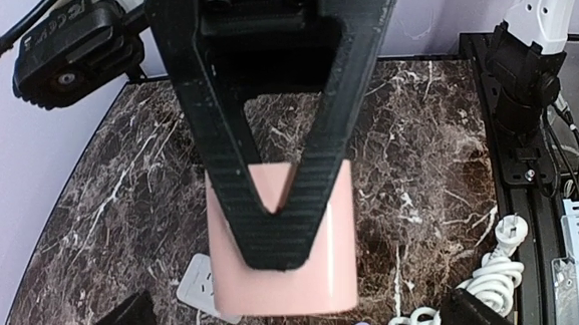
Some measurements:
Which word wrongly describes where the plug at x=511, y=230 is relative to the white power strip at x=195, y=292, right or left?
A) left B) right
-> A
If the robot grabbed at the view's centre and missed the plug, which way should the next attempt move, right or left?
A) right B) left
-> A
Sliding the white power strip straight sideways out of the frame, which way is the shorter trip, right or left?
A) left B) right
-> A
If the photo were read like a map with north at the top, which of the white power strip or the plug would be further south?
A) the white power strip B) the plug
-> A
